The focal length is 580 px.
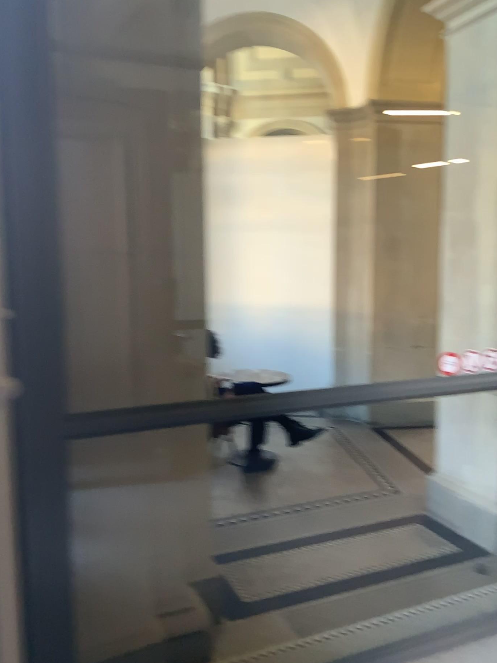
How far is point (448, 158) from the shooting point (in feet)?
11.7

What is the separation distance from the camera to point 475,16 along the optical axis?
330cm

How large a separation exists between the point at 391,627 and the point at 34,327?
6.89 feet

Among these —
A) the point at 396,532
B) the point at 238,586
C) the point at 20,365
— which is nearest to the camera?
the point at 20,365

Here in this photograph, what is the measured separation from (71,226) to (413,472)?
359cm

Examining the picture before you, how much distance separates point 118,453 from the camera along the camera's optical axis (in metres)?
2.14

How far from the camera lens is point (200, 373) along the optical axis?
8.46 feet

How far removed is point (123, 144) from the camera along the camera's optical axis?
2.01 meters

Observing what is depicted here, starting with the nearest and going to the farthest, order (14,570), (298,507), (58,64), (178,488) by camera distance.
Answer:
(14,570), (58,64), (178,488), (298,507)

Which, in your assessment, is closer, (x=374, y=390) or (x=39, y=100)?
(x=39, y=100)

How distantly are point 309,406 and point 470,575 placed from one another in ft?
5.35

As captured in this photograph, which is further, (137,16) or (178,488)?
(178,488)

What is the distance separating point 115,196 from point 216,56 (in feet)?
3.09

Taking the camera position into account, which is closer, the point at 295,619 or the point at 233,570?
the point at 295,619

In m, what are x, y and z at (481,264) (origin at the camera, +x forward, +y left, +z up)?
(3.48, -1.40, 0.40)

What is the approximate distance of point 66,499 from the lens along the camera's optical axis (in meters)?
1.83

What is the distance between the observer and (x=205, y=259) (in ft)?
8.37

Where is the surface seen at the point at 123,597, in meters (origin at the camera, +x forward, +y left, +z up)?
(2.19, 0.47, -1.00)

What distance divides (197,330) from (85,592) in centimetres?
110

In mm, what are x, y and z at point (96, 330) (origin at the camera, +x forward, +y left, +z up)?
(2021, 530, 5)

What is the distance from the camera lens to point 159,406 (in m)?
2.01

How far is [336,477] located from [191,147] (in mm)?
2969

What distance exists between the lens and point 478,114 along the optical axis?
11.1 ft
